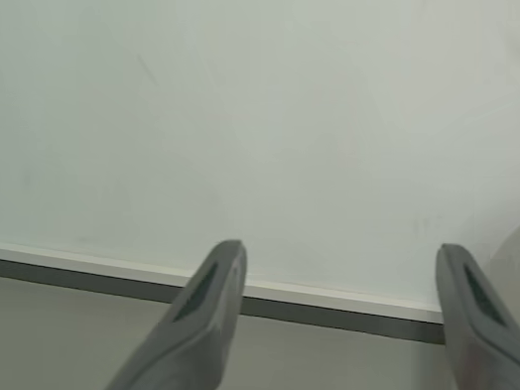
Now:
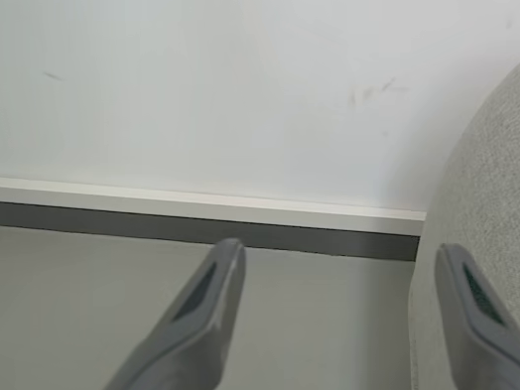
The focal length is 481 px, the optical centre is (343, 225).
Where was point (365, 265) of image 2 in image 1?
[415, 348]
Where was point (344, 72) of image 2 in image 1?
[410, 211]
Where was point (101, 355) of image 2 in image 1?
out of view
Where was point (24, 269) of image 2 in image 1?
hidden
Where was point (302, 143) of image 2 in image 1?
[377, 254]
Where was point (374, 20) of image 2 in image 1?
[432, 180]
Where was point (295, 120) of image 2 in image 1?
[373, 239]
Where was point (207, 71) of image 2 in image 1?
[318, 206]
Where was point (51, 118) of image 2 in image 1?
[205, 230]
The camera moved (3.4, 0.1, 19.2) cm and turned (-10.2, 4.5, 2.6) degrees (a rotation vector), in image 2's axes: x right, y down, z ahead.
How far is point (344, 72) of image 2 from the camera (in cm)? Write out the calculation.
In image 1: (410, 211)
Lens distortion: small
Corrected for the turn = (410, 211) rotated by (10.2, -4.5, -2.6) degrees = (370, 122)
Shift in y = 122 - 72 = 50 px
Pixels from centre = 122 - 225 = -103 px
Depth = (focal length × move down - pixels from centre × move ahead) / shift = (481 × 0.1 - (-103) × 19.2) / 50 = (48.1 - (-1977.6)) / 50 = 2025.7 / 50 = 40.5 cm
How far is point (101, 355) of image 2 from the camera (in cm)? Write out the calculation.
In image 1: out of view, so can't triangulate
Depth ≈ 43.7 cm
